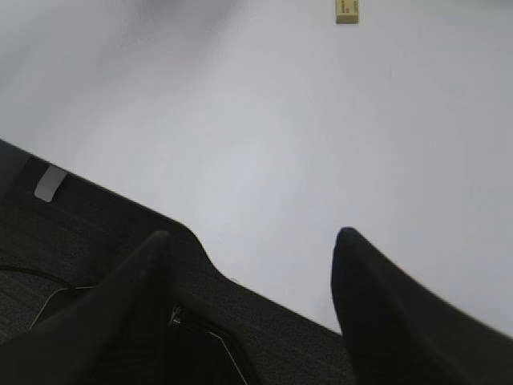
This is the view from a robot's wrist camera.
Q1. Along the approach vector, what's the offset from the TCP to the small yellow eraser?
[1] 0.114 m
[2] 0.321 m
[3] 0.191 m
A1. 2

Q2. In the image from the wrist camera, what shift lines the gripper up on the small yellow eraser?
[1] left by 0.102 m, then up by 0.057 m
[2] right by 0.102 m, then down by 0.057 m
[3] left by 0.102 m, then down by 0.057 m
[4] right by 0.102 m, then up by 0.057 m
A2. 4

